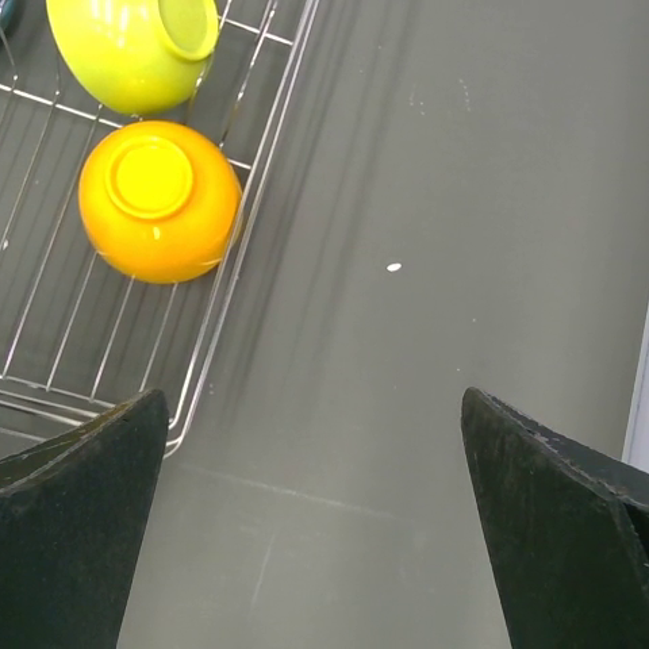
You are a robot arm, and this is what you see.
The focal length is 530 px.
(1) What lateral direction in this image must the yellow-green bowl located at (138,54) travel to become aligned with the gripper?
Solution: right
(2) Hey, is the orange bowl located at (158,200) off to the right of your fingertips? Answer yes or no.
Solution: No
